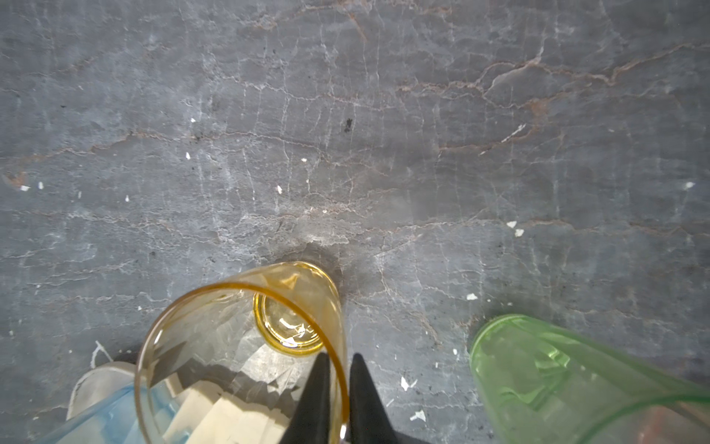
Q: Find the distance between the point at x=114, y=405 and the point at x=615, y=157. Measure in meters. Number only.
A: 0.368
Q: What's the range from the camera to the point at x=615, y=157 in meters? Number only.
A: 0.162
Q: Give me the depth of the point at x=63, y=29. Measure in meters. Number only.
A: 0.186
Q: how far is the point at x=496, y=120 from the point at x=63, y=29 in real life
Measure in meters. Number only.
A: 0.321
Q: What's the depth of the point at x=114, y=405 in this frame in meters? Number only.
A: 0.169
Q: Is the point at x=605, y=297 more distant from the camera than 0.1 metres? Yes or no?
A: yes
Q: Is the separation between the point at x=496, y=120 and the camera under 0.3 metres? Yes or no?
A: yes
Q: Length of the straight line joining the point at x=534, y=144 and the point at x=605, y=297 in meters? Number only.
A: 0.108
